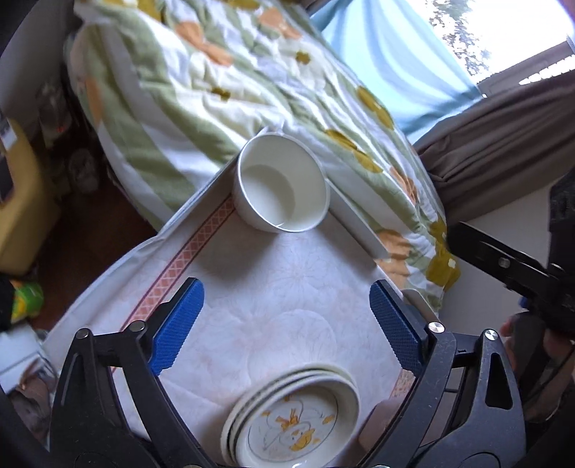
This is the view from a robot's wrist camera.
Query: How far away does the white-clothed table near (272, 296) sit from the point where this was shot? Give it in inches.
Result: The camera is 9.5 inches from the white-clothed table near (272, 296).
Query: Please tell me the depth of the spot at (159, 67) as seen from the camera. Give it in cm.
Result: The camera is 31.7 centimetres from the spot at (159, 67).
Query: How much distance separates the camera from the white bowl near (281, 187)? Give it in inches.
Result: 11.2 inches, roughly.
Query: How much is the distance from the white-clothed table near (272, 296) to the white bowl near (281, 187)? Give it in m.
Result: approx 0.136 metres
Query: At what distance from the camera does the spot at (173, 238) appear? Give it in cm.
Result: Its depth is about 19.7 centimetres.
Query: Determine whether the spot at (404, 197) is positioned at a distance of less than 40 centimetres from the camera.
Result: no
